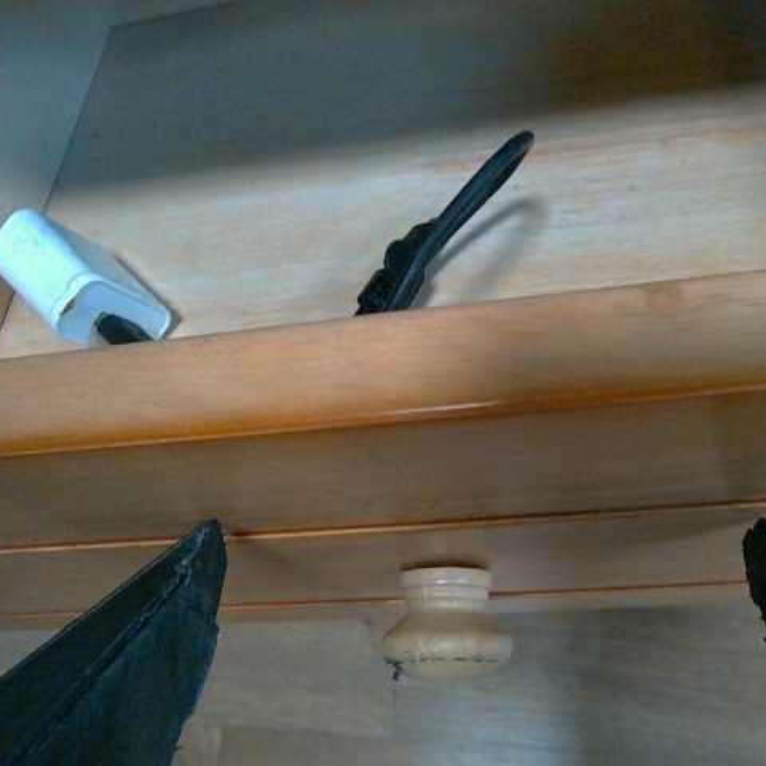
Prompt: After a 0.05 m push forward along its pointing axis, is the end effector still shy of the charger located at column 72, row 280? (Y/N)
Response: Y

Prompt: Looking at this photo, what's the depth of the round wooden knob located at column 446, row 619, in m? Reply in plain English.
Response: Along the camera's viewing axis, the round wooden knob located at column 446, row 619 is 0.114 m out.

Prompt: what's the side-to-side gap from the fingers to the round wooden knob located at column 446, row 619
Use m. Reply in plain English.
Response: The side-to-side move that centers the gripper on the round wooden knob located at column 446, row 619 is 0.004 m to the left.

Prompt: Could you tell me the side and height adjustment to line the gripper up with the charger located at column 72, row 280, in m? Reply in plain English.
Response: You point straight at the charger located at column 72, row 280 after moving 0.118 m to the left and 0.001 m up.

